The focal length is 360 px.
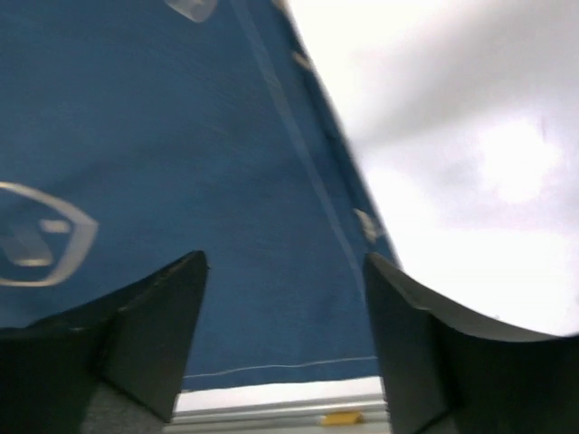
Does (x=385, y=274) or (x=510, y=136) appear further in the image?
(x=510, y=136)

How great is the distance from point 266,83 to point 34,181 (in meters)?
0.202

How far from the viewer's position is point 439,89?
0.176 metres

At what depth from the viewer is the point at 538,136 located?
0.574 feet

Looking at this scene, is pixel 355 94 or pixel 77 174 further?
pixel 77 174

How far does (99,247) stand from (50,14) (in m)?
0.165

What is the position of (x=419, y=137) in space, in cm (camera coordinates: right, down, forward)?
(6.5, -4.1, 18.9)

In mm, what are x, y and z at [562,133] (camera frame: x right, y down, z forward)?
(130, -40, 172)

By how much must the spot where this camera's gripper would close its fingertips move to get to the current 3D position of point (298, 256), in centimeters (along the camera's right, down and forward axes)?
(0.6, 0.9, 9.3)

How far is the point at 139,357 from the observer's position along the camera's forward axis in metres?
0.089

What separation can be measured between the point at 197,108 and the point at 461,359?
193 mm

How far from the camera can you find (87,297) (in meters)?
0.319

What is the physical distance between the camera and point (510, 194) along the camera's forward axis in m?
0.191

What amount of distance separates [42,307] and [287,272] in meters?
0.267

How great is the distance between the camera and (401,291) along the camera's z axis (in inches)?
3.88

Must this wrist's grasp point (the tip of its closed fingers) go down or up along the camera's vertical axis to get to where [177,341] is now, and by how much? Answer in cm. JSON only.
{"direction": "down", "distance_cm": 2.3}

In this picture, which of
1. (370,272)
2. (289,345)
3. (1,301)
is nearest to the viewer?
(370,272)

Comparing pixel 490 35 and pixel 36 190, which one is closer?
pixel 490 35

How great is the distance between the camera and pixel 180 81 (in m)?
0.204

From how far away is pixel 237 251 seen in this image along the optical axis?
0.253m

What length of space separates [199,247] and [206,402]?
0.637ft

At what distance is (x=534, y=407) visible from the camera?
0.158 ft

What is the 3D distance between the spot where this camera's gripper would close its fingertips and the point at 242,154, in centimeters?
9.2

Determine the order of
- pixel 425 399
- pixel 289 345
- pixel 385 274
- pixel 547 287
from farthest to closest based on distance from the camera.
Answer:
pixel 289 345
pixel 547 287
pixel 385 274
pixel 425 399

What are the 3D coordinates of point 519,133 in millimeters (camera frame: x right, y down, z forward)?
(111, -41, 176)

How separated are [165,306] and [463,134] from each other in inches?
6.40

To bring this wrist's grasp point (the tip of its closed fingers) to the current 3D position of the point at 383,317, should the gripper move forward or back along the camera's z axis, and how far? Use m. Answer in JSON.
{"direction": "back", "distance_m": 0.032}
